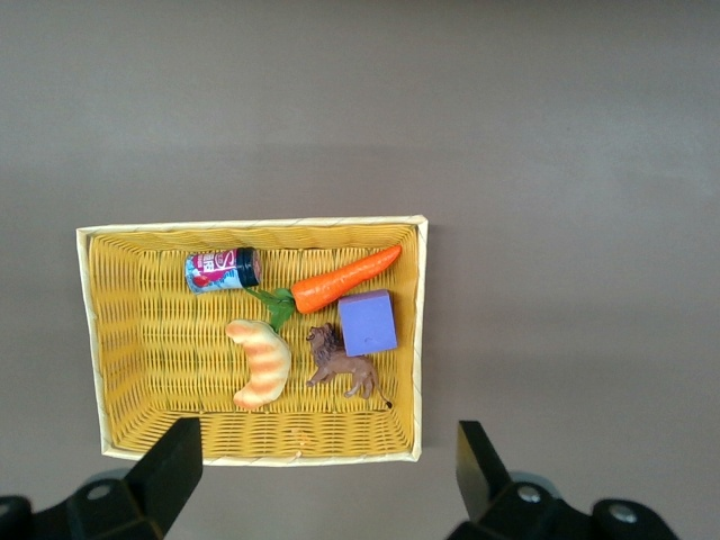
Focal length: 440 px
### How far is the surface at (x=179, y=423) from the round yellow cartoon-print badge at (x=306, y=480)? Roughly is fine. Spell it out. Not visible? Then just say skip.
skip

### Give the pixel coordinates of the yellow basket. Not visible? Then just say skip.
(x=419, y=338)

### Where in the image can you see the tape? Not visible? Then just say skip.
skip

